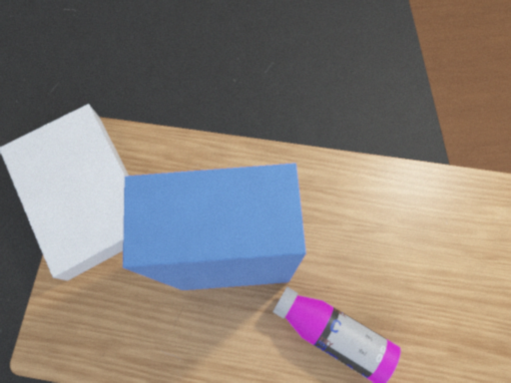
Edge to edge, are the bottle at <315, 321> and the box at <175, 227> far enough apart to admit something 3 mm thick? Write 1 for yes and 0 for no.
1
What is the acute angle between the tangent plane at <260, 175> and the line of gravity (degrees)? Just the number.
90
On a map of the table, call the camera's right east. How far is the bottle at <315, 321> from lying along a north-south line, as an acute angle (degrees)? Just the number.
55
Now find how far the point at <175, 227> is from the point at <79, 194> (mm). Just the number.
238
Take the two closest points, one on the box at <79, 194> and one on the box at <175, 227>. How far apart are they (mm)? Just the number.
28
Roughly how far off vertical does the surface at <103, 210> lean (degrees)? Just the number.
90
